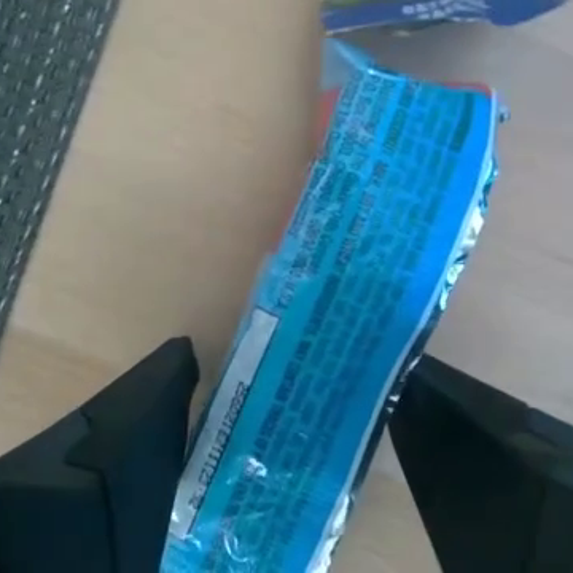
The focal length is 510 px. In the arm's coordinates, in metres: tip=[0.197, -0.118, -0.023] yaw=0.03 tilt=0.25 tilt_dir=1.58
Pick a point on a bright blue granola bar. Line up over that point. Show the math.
Bright blue granola bar: pixel (374, 303)
Where the gripper would land: (282, 374)
Offset right in the picture ≈ 0.013 m
Offset up in the picture ≈ 0.019 m
Picture right, in the arm's axes = (cos(yaw), sin(yaw)) = (cos(0.03), sin(0.03)) = (1.000, 0.030)
Picture up, in the arm's axes = (-sin(yaw), cos(yaw)) = (-0.030, 1.000)
Move = offset right * picture right + offset up * picture up = 0.013 * (1.000, 0.030) + 0.019 * (-0.030, 1.000) = (0.012, 0.019) m
Target = tip + move = (0.197, -0.118) + (0.012, 0.019) = (0.209, -0.099) m
Length of the move = sqrt(0.012^2 + 0.019^2) = 0.022 m
Lined up before the move (within 0.02 m)? 0.022 >= 0.02, so no
